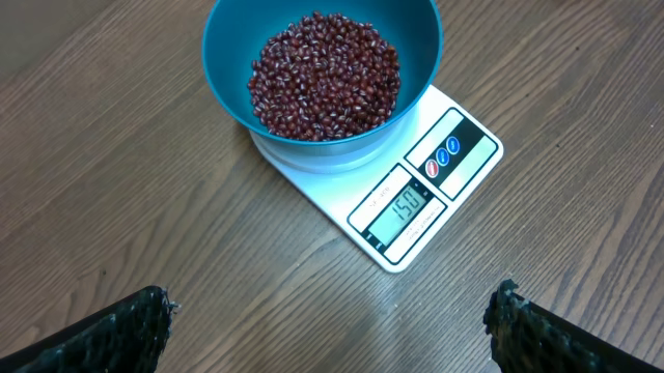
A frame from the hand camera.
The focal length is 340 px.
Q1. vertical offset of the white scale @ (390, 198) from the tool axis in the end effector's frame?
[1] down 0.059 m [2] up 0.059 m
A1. [1]

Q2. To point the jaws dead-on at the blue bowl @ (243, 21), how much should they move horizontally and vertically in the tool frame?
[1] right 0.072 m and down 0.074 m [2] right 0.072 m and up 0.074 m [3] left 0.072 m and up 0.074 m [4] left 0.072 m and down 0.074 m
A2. [3]

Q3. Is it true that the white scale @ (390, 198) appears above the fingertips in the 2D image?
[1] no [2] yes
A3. [2]

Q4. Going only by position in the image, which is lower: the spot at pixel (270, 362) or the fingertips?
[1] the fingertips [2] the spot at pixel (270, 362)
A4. [2]

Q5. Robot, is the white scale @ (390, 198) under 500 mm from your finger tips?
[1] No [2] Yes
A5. [2]

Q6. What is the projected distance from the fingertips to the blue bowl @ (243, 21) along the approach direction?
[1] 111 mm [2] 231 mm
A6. [2]

